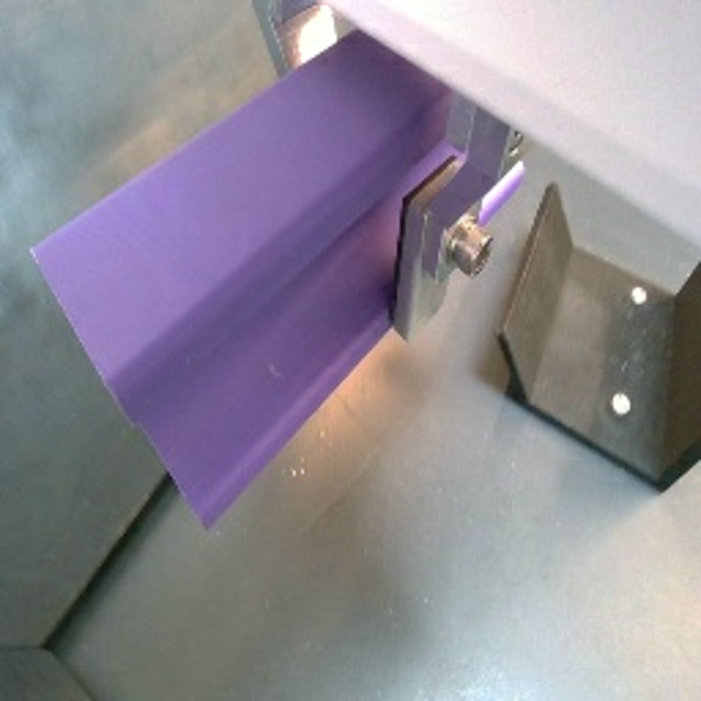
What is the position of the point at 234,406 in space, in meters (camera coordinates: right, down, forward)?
(-0.029, 0.011, 0.115)

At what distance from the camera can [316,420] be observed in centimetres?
24.2

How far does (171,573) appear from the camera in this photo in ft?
0.656

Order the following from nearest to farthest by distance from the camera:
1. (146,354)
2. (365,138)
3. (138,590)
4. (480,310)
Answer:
(146,354) → (365,138) → (138,590) → (480,310)

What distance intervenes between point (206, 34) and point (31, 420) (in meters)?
0.186

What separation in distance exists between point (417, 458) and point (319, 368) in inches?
4.58

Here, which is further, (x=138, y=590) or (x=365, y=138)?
(x=138, y=590)

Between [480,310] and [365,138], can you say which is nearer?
[365,138]

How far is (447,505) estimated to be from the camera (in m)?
0.221

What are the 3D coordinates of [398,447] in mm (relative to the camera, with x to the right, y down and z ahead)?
(31, 39, 236)

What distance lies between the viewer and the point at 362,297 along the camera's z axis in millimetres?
139

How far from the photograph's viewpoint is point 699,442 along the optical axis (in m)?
0.203

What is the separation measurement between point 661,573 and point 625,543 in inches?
0.67

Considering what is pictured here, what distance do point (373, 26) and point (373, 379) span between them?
0.605 feet

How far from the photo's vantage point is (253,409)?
4.75 inches

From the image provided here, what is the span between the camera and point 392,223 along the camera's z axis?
138 mm

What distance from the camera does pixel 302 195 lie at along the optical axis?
0.097 meters

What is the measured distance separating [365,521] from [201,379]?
0.134 metres

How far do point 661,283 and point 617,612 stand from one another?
7.62 inches

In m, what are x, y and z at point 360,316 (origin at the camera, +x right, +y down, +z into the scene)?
(0.006, -0.009, 0.141)

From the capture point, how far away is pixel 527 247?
263mm

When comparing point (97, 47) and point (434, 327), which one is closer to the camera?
point (97, 47)

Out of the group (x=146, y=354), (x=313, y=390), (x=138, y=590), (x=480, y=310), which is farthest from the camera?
(x=480, y=310)
